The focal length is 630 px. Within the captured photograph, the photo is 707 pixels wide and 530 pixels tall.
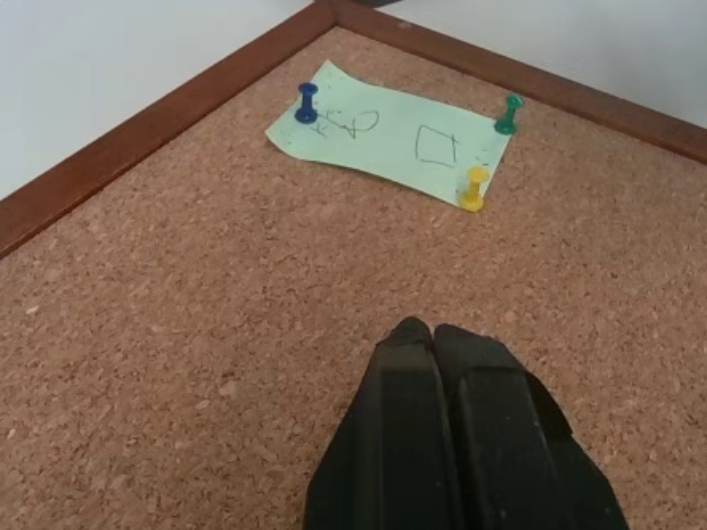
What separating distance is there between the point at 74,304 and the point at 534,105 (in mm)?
175

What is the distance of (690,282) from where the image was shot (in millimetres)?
179

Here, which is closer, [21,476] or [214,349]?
[21,476]

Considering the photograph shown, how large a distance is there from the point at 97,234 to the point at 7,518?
8.3 centimetres

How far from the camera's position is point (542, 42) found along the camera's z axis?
0.905 ft

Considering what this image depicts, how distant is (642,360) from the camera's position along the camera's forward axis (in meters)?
0.161

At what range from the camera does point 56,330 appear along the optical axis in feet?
0.535

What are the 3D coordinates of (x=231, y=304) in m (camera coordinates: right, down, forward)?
(-0.032, 0.011, 0.170)

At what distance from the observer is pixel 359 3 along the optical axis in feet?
0.973

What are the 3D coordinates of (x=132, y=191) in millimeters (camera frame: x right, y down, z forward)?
(-69, -23, 200)

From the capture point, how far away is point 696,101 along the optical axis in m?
0.247

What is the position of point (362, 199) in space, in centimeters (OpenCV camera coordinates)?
(0.3, -2.0, 20.0)

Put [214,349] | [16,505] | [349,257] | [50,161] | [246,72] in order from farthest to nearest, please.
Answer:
[246,72] → [50,161] → [349,257] → [214,349] → [16,505]

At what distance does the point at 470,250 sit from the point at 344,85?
0.299 feet

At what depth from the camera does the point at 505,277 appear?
0.179 metres

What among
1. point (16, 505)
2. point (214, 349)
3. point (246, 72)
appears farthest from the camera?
point (246, 72)

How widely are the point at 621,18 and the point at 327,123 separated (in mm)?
167

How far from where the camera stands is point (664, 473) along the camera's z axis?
140 millimetres

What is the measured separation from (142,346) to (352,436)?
4.16 inches

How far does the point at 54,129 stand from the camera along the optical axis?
229 millimetres

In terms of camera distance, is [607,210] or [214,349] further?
[607,210]

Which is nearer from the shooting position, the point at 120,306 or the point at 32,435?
the point at 32,435
